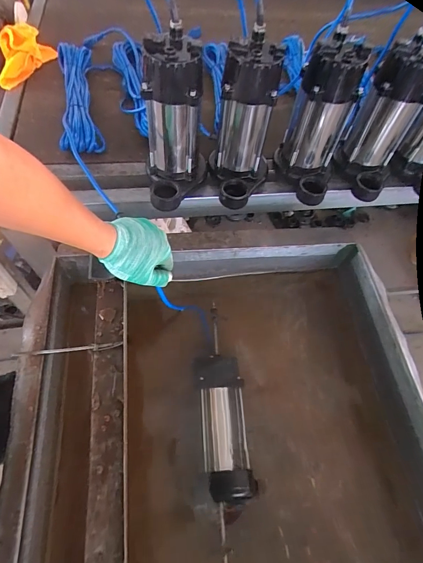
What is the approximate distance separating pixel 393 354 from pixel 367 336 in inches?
2.40

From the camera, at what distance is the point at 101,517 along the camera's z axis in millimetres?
376

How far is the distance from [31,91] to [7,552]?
826 millimetres

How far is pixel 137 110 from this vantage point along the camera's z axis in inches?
26.42

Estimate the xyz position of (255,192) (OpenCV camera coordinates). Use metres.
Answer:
(0.086, -0.176, 0.634)

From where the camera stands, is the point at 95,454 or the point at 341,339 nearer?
the point at 95,454

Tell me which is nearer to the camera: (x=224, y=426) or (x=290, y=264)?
(x=224, y=426)

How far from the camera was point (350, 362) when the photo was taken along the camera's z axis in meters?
0.59

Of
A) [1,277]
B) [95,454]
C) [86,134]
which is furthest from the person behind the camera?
[1,277]

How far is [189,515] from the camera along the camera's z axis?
50.6 cm

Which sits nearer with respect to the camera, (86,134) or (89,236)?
(89,236)

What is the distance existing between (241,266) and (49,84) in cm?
59.5

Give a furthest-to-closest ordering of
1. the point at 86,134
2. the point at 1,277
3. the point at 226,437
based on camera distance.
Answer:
1. the point at 1,277
2. the point at 86,134
3. the point at 226,437

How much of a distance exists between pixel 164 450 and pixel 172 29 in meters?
0.67

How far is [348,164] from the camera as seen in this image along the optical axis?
0.68m

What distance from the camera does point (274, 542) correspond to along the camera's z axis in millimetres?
525

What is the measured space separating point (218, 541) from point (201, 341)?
313mm

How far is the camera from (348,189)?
67.1 centimetres

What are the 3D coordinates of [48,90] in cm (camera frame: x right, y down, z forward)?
(-36.0, -42.3, 71.1)

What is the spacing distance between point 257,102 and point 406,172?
1.250 ft

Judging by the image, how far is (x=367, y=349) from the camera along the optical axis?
1.911 ft

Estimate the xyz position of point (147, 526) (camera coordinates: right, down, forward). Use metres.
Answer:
(-0.100, 0.381, 0.500)

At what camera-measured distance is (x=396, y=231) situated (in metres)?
1.55
